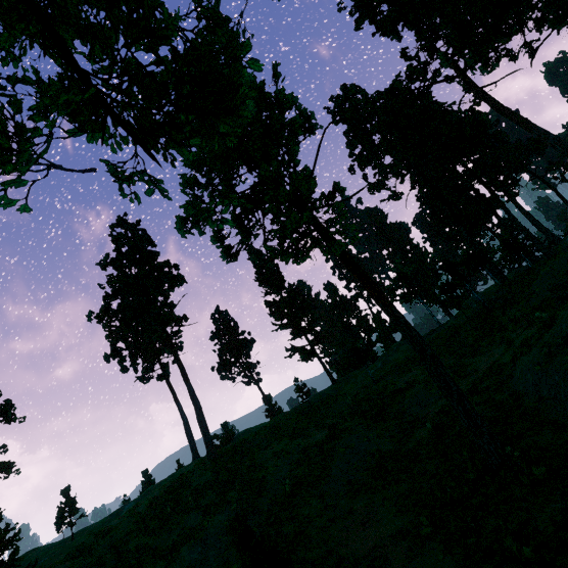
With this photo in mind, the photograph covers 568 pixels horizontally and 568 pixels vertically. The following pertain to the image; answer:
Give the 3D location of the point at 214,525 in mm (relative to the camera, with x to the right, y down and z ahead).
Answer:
(-3554, 12144, 16751)

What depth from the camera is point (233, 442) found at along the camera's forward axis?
36.7m

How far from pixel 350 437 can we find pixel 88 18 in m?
20.8

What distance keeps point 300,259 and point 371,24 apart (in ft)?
106

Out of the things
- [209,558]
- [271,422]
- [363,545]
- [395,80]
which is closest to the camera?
[363,545]

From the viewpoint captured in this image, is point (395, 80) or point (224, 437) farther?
point (224, 437)

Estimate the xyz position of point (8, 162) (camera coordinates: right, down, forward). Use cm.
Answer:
(-233, -102, 269)

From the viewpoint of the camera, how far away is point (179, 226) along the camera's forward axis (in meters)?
13.0

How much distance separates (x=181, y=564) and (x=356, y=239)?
1659 centimetres

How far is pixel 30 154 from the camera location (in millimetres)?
2801

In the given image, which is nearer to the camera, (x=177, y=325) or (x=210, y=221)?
(x=210, y=221)

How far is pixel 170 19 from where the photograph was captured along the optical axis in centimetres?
291

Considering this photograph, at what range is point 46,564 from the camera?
27.0 metres

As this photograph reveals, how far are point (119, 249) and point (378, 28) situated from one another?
35.9 meters

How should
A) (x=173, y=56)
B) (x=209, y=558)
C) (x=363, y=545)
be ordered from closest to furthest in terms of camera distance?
1. (x=363, y=545)
2. (x=209, y=558)
3. (x=173, y=56)

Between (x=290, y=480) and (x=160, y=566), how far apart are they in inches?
310

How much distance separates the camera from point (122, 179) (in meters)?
4.66

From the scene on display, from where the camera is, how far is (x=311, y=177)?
1385 centimetres

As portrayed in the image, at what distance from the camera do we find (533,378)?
12665 mm

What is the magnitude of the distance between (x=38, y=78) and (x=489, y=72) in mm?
24220

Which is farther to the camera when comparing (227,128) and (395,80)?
(395,80)

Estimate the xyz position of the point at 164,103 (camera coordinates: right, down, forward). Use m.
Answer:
(-1.39, -2.10, 3.72)

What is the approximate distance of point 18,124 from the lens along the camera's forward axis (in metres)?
2.76
